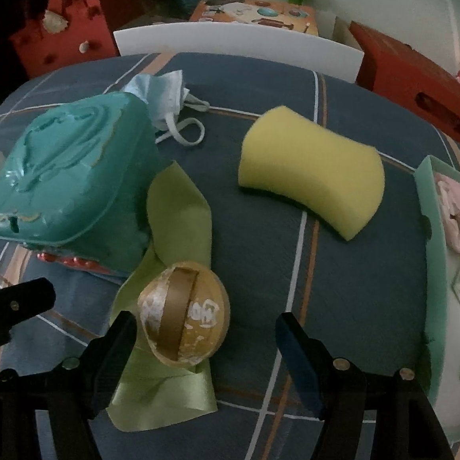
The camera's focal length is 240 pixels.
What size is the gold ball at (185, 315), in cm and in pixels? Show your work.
Actual size: about 4.5 cm
Endpoints: (166, 269), (204, 359)
Size in pixels = sqrt((204 - 166)^2 + (359 - 269)^2) = 98 px
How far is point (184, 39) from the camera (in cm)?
26.8
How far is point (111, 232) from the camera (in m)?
0.088
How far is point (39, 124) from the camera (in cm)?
8.9
